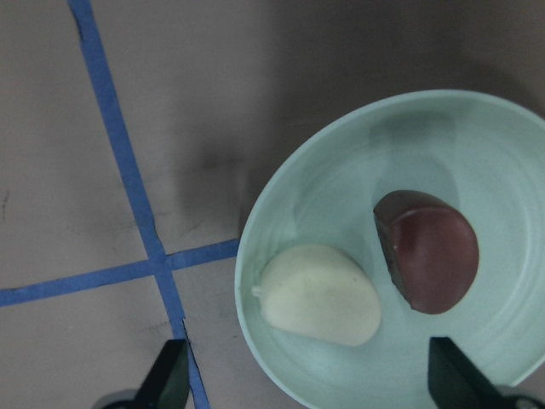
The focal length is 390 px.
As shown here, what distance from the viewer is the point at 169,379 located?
12.1cm

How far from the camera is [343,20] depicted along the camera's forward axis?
0.19m

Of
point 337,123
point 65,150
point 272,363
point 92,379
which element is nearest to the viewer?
point 337,123

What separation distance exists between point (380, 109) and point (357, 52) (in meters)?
0.04

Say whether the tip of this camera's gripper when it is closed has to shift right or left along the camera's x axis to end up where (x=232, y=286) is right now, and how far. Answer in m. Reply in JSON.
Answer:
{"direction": "left", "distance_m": 0.038}

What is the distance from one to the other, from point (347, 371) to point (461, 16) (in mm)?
209

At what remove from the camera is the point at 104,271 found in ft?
0.73

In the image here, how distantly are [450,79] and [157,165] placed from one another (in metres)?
0.16

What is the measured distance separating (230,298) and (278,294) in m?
0.05

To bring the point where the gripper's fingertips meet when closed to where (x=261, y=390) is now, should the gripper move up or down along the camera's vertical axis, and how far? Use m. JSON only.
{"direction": "down", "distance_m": 0.064}

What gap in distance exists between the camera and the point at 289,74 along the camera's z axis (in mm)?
197

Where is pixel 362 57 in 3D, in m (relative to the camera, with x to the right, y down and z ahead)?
(0.043, -0.073, 0.197)

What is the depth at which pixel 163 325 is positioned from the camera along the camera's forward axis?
0.24 m

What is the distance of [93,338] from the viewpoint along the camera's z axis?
237 mm

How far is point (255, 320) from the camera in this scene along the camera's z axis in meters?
0.22

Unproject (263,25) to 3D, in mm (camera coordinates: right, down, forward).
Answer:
(-6, -86, 190)

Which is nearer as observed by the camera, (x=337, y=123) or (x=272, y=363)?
(x=337, y=123)

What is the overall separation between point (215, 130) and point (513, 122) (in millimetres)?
148

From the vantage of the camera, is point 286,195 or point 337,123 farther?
point 286,195

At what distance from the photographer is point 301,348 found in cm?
23.7

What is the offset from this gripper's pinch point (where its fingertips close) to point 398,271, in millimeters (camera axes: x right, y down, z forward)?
(50, -24, 40)

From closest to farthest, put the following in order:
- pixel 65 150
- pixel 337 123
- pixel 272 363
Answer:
pixel 337 123 → pixel 65 150 → pixel 272 363

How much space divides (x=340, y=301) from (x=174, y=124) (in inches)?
4.82

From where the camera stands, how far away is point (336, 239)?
22.4 centimetres

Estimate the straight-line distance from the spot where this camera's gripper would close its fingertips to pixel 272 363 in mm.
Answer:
72

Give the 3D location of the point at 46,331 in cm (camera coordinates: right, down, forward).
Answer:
(-13.7, 7.6, 23.3)

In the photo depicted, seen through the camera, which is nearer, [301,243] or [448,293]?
[448,293]
